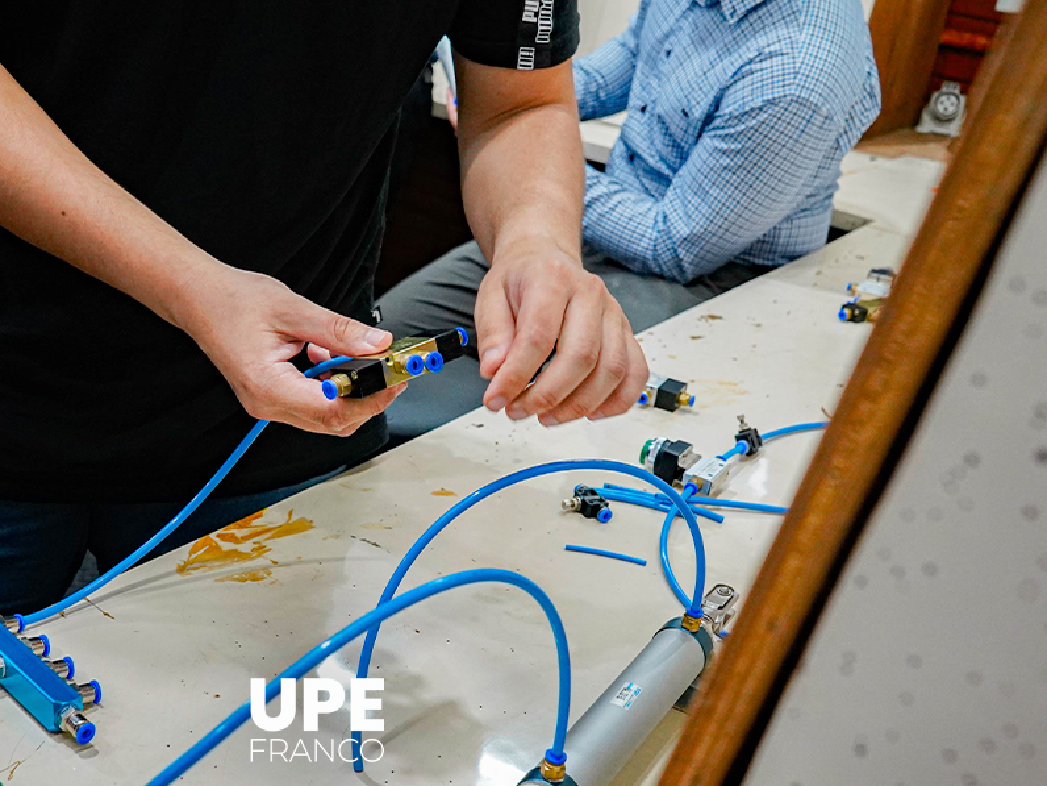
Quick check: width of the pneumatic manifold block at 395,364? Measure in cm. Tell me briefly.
It's about 2.5 cm across.
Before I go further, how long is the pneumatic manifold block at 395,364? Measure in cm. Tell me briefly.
close to 9.7 cm
